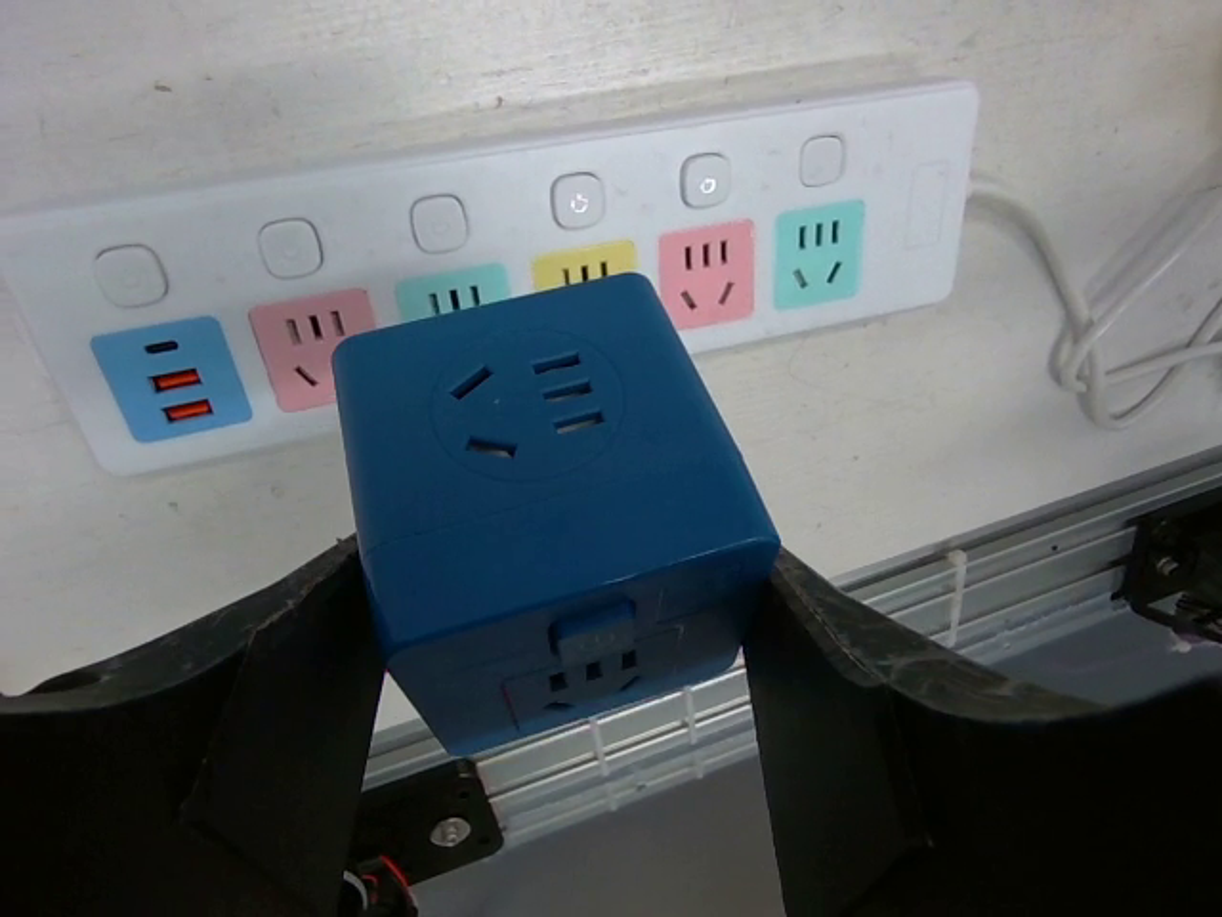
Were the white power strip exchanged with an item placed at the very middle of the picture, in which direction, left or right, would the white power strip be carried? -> Right.
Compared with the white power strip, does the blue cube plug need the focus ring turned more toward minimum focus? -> Yes.
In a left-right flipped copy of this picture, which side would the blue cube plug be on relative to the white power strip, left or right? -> Left.
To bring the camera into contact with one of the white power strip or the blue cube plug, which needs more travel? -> The white power strip.
